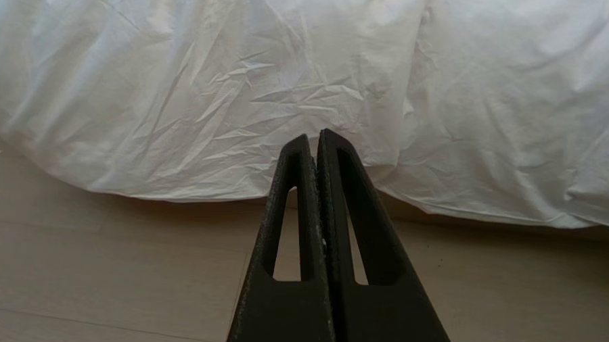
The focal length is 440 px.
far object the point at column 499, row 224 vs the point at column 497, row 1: the point at column 499, row 224
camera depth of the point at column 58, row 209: 1.007 metres
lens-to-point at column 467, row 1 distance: 0.561 metres
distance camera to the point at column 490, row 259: 0.949 metres
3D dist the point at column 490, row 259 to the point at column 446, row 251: 0.089 metres
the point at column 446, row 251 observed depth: 0.961 metres
